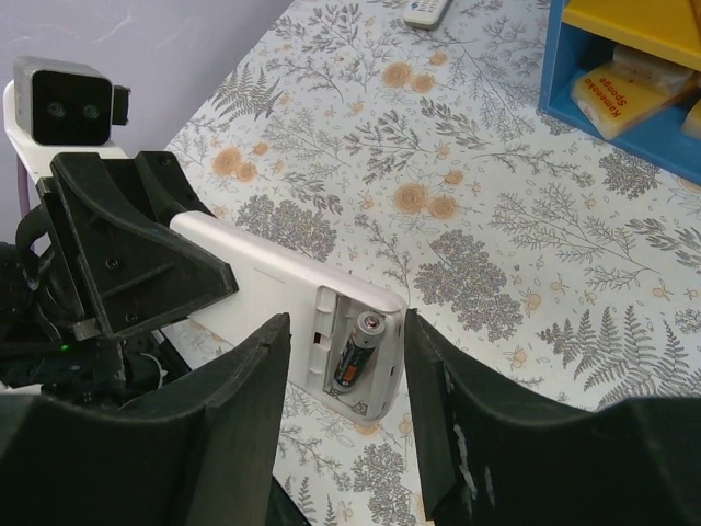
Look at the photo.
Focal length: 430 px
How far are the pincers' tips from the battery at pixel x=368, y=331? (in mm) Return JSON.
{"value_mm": 8}
